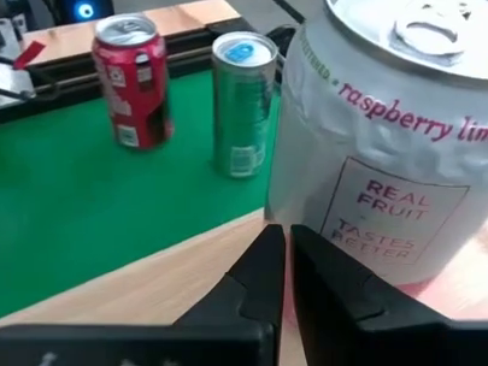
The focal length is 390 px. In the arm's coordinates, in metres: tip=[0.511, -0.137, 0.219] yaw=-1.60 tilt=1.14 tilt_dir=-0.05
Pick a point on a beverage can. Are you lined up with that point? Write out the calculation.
Beverage can: pixel (422, 127)
Spot straight below the gripper: below the image
Offset right in the image ≈ 0.027 m
Offset up in the image ≈ 0.007 m
Image right, in the arm's axes = (cos(yaw), sin(yaw)) = (cos(-1.60), sin(-1.60)) = (-0.029, -1.000)
Image up, in the arm's axes = (-sin(yaw), cos(yaw)) = (1.000, -0.029)
Move = offset right × image right + offset up × image up = 0.027 × (-0.029, -1.000) + 0.007 × (1.000, -0.029) = (0.006, -0.027) m
Goal = tip + move = (0.511, -0.137) + (0.006, -0.027) = (0.517, -0.164) m
Length of the move = √(0.006² + (-0.027)²) = 0.028 m
Lined up (within 0.02 m)? 0.028 ≥ 0.02, so no
